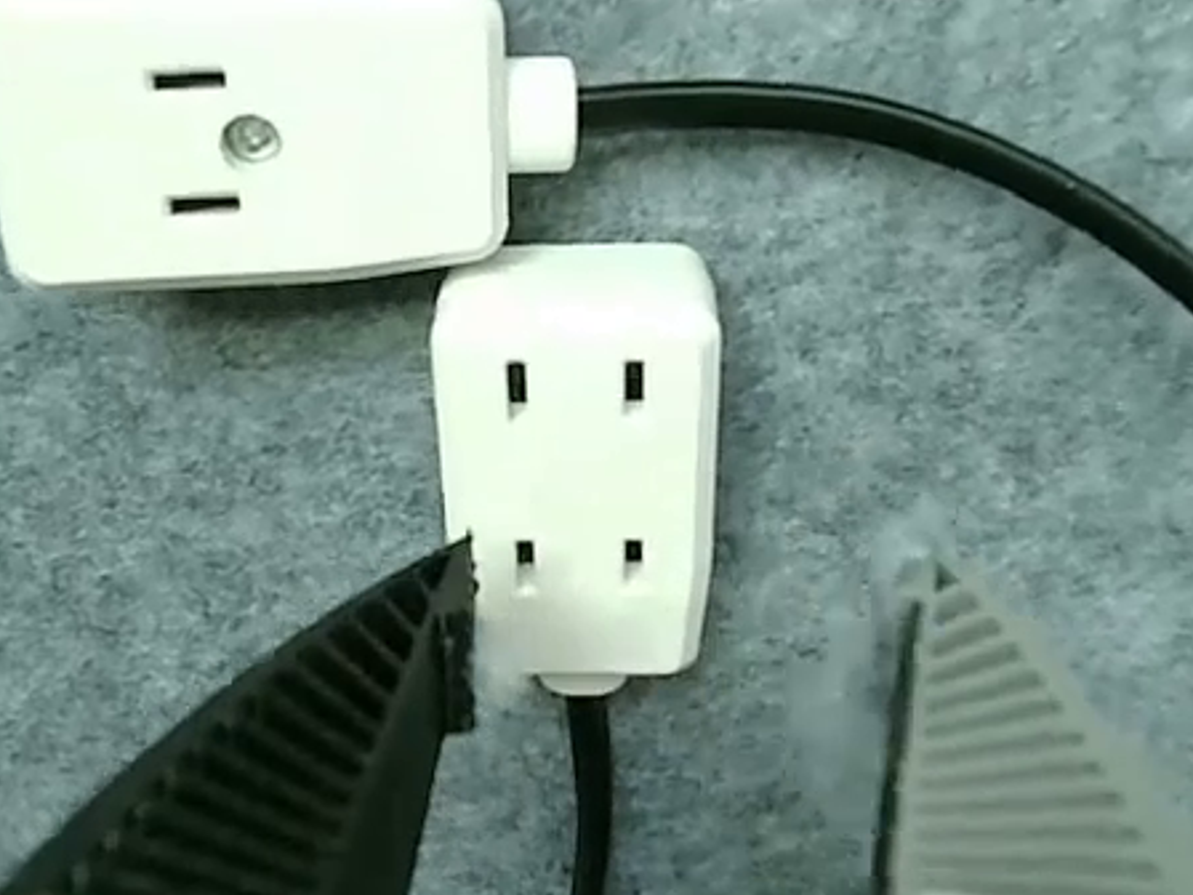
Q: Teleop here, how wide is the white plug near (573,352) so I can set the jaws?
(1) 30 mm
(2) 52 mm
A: 1
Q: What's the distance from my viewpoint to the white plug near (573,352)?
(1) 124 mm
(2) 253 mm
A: 1
